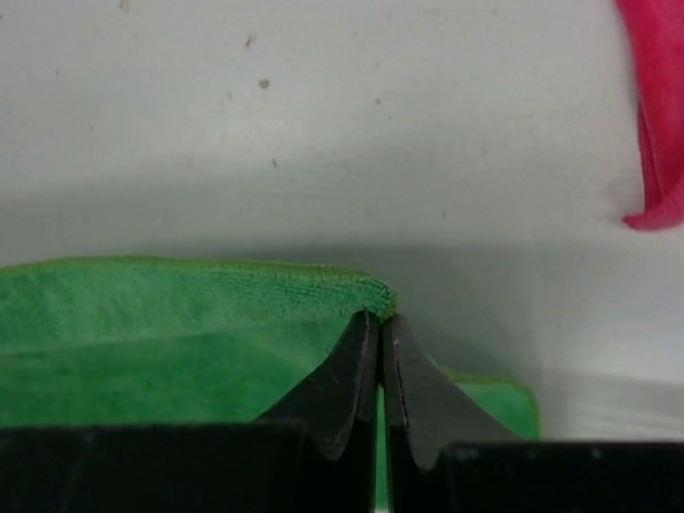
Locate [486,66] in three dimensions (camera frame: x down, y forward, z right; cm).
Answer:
(-10.3, 31.1, 7.9)

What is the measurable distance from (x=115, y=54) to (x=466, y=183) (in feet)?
0.786

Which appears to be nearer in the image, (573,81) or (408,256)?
(573,81)

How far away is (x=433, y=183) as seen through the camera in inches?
12.96

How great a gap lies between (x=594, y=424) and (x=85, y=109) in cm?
37.3

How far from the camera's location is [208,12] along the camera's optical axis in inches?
14.13

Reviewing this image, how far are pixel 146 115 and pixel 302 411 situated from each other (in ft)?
1.109

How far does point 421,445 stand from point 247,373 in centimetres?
25.4

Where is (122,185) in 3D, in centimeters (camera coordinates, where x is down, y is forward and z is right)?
(-4.7, 39.5, -14.4)

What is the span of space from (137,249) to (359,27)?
0.664 feet

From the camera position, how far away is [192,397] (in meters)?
0.330

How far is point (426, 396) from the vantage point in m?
0.091

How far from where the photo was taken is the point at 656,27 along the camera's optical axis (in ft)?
0.877

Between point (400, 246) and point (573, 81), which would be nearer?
point (573, 81)

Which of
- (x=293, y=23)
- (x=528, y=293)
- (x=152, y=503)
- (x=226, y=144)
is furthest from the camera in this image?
(x=226, y=144)

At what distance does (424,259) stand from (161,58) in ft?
0.679

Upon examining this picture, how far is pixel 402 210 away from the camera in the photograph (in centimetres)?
33.7

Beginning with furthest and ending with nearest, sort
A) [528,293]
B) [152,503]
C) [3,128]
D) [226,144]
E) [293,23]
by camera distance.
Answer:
[3,128] → [226,144] → [293,23] → [528,293] → [152,503]

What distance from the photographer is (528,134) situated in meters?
0.309

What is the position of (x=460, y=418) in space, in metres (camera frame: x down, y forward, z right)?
(0.023, 0.082, 0.017)

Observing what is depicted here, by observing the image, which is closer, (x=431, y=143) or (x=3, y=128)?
(x=431, y=143)

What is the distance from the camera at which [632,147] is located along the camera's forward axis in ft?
0.961

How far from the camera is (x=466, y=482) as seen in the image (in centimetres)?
3.3
